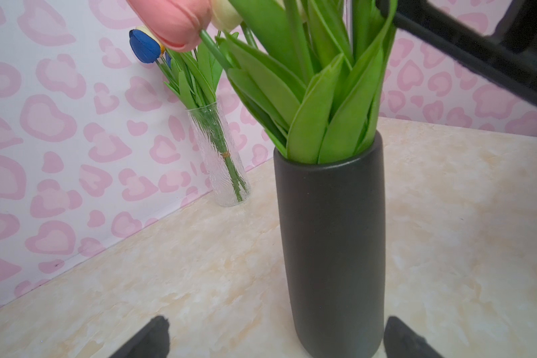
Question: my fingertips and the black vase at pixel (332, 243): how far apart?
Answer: Around 2.7 inches, I'd say.

